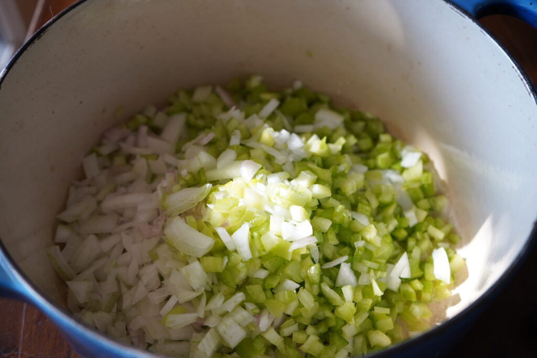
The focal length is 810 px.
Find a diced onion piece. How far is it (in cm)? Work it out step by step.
Position in the image: (187, 238)
Edges: (166, 224), (208, 251)
Size in the image = √((208 - 166)² + (251 - 224)²) = 50 px
Actual size ≈ 2.3 cm
Depth = focal length × actual size / size in the image = 810 × 2.3 / 50 = 37.3 cm
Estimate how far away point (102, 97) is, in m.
0.42
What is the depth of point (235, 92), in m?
0.46
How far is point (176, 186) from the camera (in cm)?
39.7
